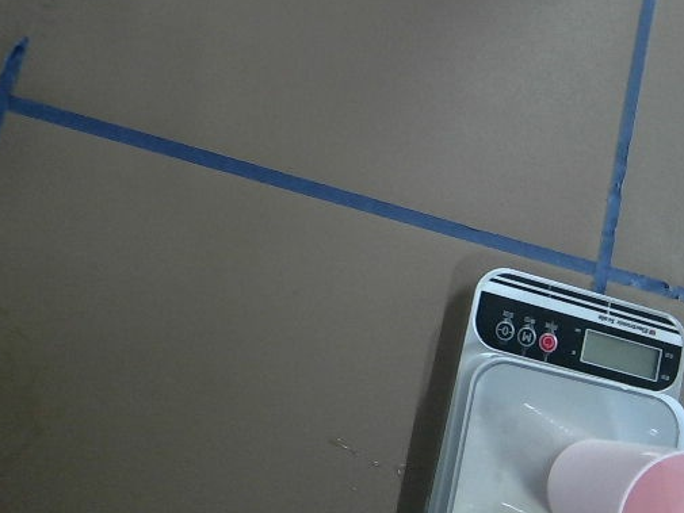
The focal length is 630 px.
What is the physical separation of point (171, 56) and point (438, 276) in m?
0.221

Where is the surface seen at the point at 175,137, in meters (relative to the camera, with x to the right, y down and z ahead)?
(-0.104, -0.075, 0.390)

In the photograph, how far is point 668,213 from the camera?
1.457 feet

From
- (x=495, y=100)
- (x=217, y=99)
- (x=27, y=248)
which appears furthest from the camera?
(x=495, y=100)

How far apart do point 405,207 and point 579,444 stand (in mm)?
176

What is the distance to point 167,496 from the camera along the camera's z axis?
372 mm

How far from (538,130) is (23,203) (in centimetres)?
33.4

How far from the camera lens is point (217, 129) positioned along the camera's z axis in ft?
1.297

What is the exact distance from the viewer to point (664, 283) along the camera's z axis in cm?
43.9

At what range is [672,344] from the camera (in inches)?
16.36

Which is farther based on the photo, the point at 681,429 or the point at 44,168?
the point at 681,429

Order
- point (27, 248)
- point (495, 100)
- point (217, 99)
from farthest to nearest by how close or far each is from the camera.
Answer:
1. point (495, 100)
2. point (217, 99)
3. point (27, 248)

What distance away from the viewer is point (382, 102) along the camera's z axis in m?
0.415

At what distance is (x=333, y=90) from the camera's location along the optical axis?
41.0 centimetres

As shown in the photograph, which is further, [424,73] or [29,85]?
[424,73]

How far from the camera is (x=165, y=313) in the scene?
380 millimetres

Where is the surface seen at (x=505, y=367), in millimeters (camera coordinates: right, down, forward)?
(99, 67, 384)

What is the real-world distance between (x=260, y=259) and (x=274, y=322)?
0.133ft

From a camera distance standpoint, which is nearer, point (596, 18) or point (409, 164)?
point (409, 164)

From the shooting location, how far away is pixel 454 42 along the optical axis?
0.427 meters

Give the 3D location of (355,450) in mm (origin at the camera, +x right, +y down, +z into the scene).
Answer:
(8, 120, 393)

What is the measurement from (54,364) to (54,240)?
0.074 metres

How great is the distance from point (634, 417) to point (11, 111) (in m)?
0.424
